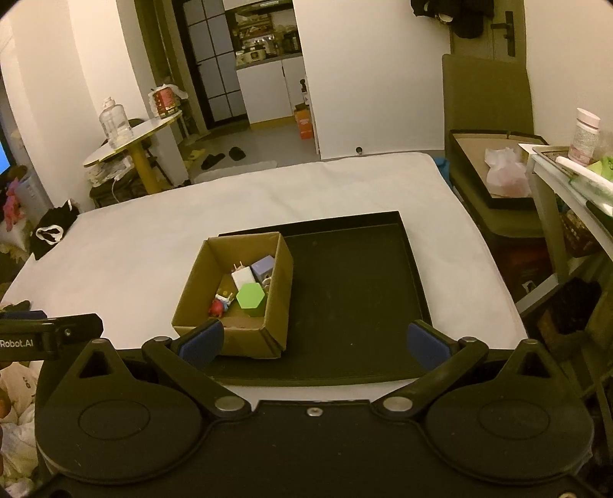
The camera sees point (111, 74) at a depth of 1.276 meters.
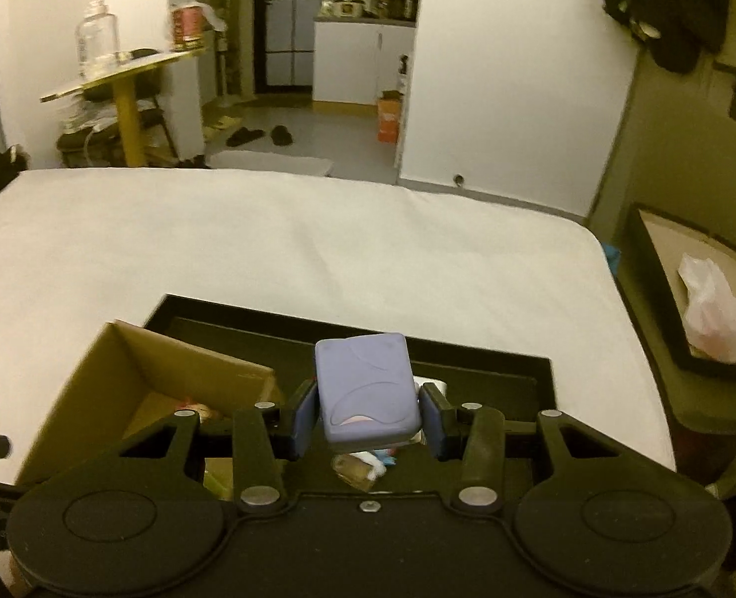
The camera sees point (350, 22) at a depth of 1.956 meters.
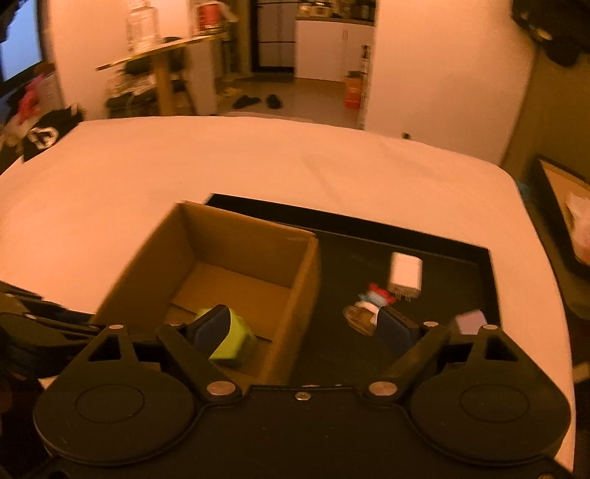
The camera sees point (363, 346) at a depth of 0.264 meters.
